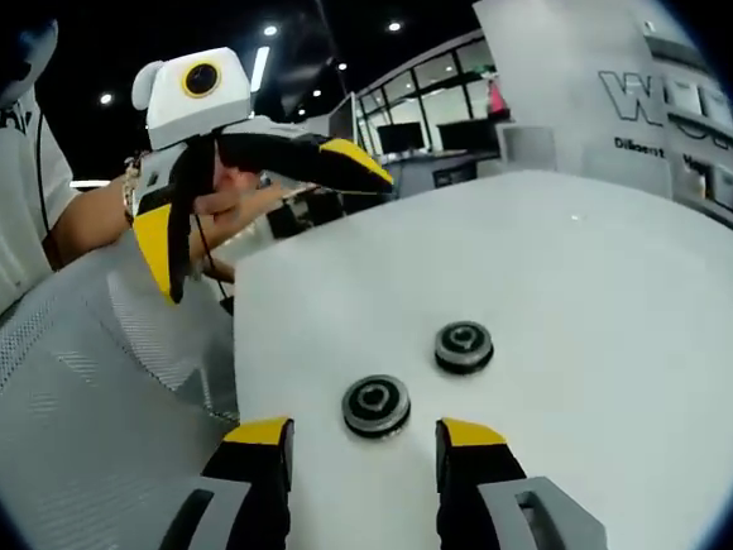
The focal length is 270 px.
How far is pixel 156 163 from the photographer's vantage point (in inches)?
4.90

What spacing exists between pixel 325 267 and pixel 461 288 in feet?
0.70

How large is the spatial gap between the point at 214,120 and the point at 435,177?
220.2cm

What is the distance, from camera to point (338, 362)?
21.3cm

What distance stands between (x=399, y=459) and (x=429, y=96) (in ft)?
14.71

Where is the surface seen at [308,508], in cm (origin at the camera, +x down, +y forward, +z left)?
(12.8, 10.3, 3.2)

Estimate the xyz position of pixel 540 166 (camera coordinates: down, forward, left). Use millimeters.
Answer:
(-764, 1438, -1183)

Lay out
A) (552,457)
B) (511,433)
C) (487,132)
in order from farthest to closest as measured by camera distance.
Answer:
(487,132), (511,433), (552,457)

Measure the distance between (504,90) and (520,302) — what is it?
265.8cm

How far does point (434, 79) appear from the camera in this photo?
314.2 cm

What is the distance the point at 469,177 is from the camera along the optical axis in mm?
2190

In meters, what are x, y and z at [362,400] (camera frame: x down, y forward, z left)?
(0.075, 0.148, 0.003)

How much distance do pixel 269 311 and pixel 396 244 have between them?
0.22 metres

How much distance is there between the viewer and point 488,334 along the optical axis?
175 millimetres

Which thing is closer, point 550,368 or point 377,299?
point 550,368

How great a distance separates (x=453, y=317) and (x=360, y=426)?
0.440 feet

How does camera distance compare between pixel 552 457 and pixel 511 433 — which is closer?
pixel 552 457

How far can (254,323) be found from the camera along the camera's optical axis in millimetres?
302

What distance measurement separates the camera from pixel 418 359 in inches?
7.70

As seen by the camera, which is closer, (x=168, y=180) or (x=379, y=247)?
(x=168, y=180)

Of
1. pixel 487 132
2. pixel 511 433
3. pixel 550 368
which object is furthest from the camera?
pixel 487 132

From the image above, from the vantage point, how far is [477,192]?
0.66 meters

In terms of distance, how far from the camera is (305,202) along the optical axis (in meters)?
4.40
